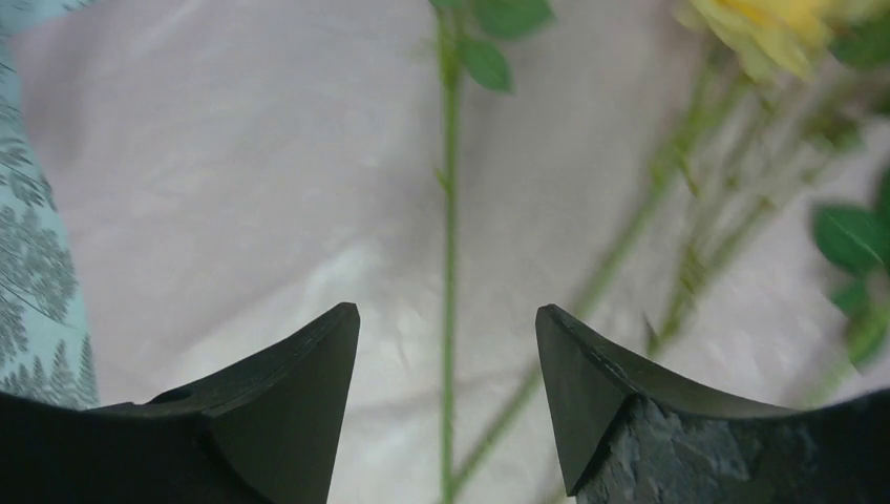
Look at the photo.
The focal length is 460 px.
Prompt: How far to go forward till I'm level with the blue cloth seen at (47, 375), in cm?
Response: Roughly 4.3 centimetres.

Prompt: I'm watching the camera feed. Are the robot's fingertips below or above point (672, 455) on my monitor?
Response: Above.

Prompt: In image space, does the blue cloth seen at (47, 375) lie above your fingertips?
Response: No.

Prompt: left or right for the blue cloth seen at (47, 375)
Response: Left.

